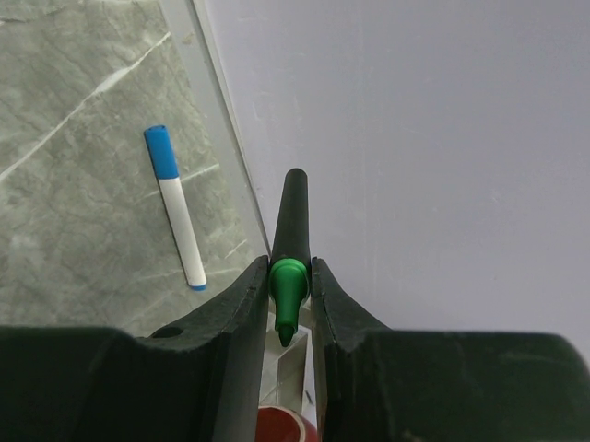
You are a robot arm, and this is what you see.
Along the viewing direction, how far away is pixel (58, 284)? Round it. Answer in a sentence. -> I'd say 18 cm.
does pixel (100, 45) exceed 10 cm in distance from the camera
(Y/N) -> Y
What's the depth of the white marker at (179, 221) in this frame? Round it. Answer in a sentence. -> I'd estimate 24 cm.
